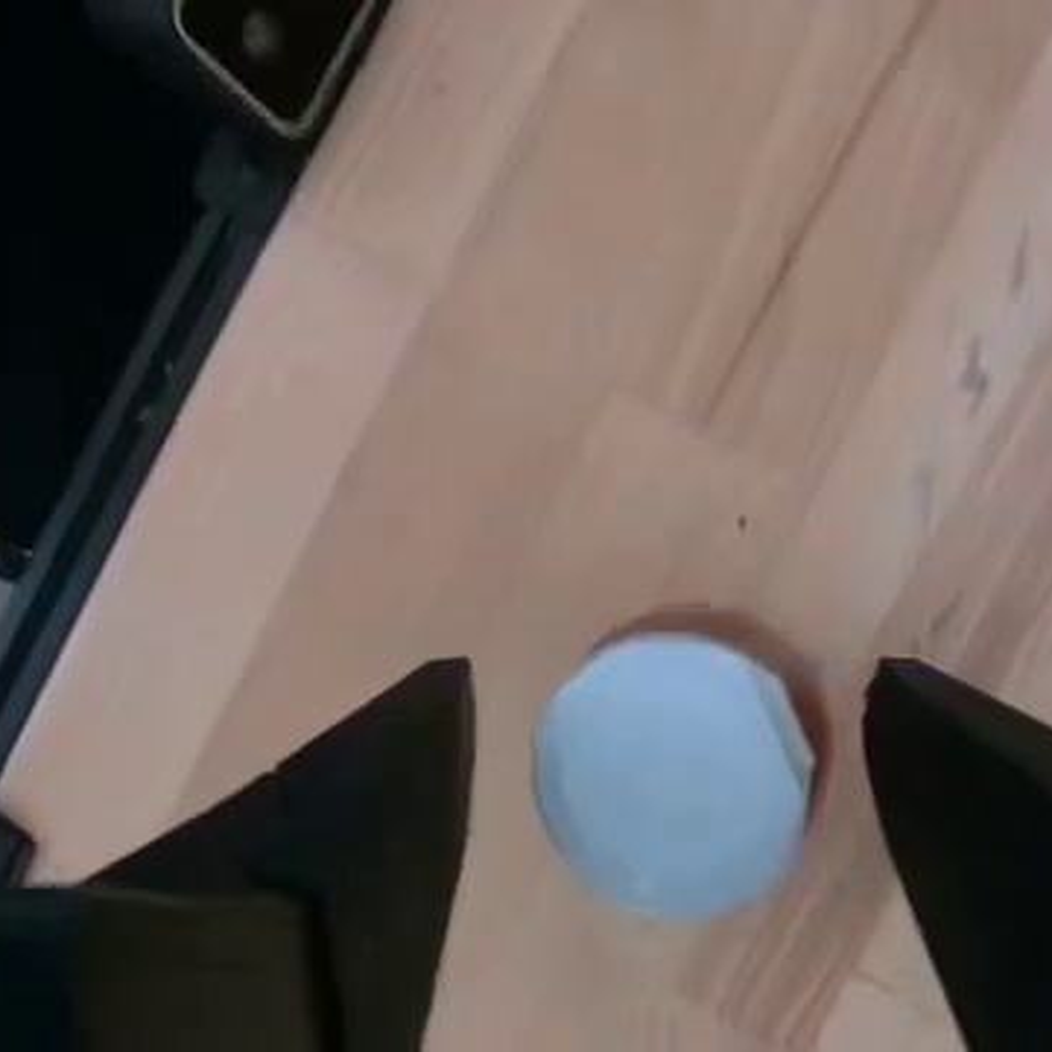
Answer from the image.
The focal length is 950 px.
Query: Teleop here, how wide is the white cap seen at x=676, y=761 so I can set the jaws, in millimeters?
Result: 27 millimeters.
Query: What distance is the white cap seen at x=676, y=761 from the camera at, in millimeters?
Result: 91 millimeters.
